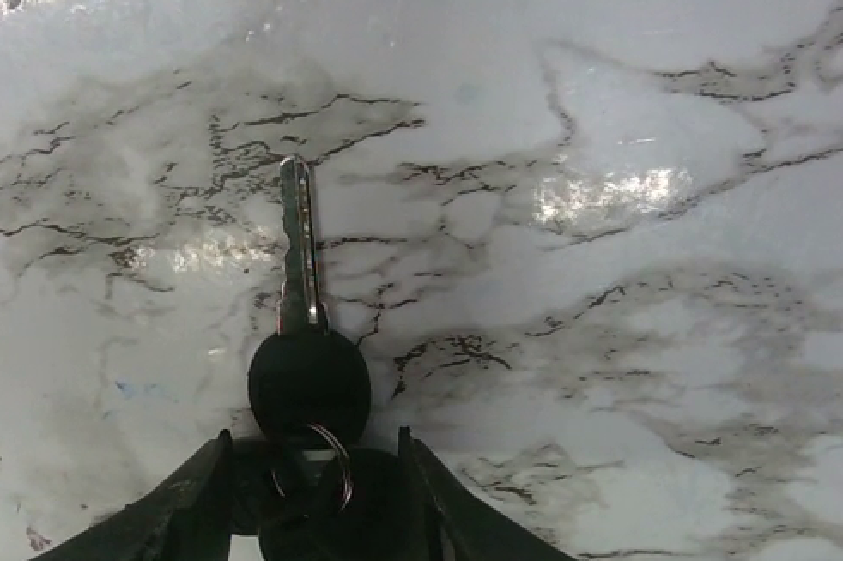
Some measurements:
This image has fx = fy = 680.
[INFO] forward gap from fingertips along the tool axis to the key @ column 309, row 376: 10 millimetres
